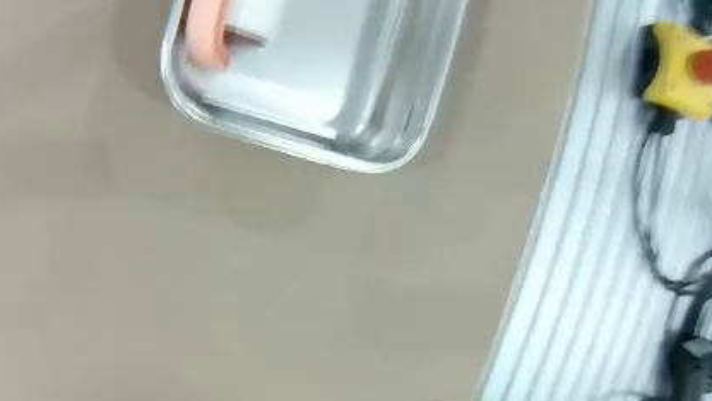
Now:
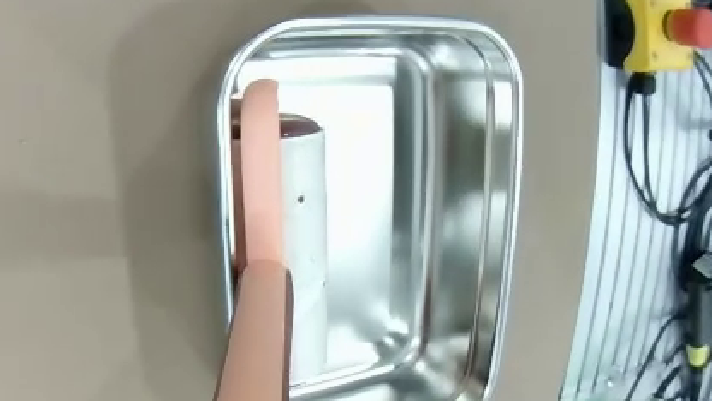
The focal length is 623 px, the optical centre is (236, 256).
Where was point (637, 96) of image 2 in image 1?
[654, 136]
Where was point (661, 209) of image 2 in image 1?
[661, 271]
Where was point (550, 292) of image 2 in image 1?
[514, 173]
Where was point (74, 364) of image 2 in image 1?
[64, 1]
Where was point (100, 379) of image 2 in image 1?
[78, 24]
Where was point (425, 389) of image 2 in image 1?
[361, 156]
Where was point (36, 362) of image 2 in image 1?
out of view
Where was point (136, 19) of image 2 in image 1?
out of view
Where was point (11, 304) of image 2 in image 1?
out of view
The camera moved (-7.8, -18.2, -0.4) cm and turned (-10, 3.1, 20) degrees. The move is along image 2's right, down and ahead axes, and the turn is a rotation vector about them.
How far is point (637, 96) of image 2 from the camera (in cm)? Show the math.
In image 1: (654, 136)
Lens distortion: too large to triangulate
Estimated depth ≈ 51.4 cm
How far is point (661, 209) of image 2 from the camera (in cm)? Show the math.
In image 1: (661, 271)
Lens distortion: too large to triangulate
Estimated depth ≈ 57.5 cm
